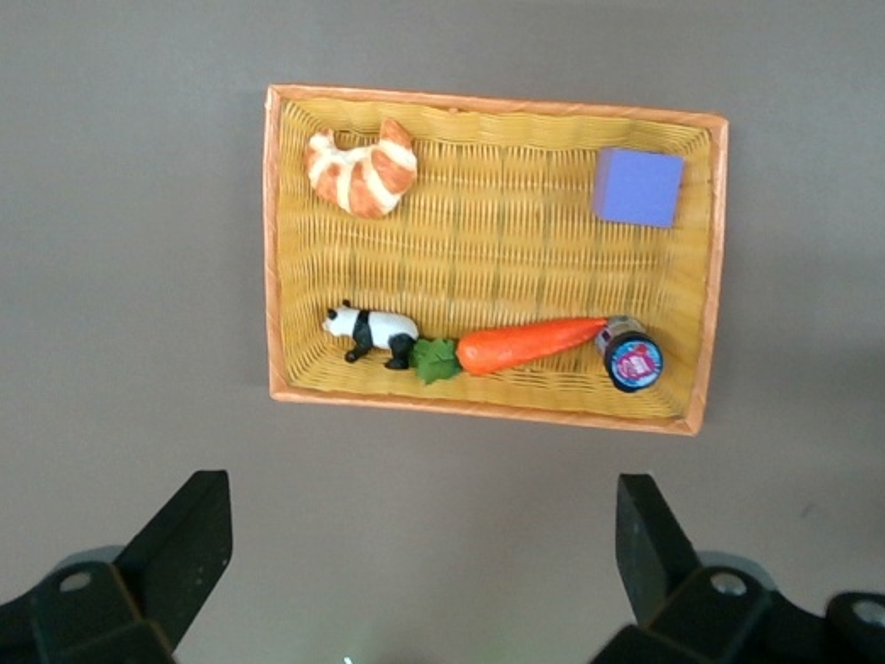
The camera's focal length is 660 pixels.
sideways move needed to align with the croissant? Left by 0.08 meters
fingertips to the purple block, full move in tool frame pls Right by 0.16 meters, up by 0.10 meters and forward by 0.40 meters
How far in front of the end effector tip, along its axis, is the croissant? 0.43 meters
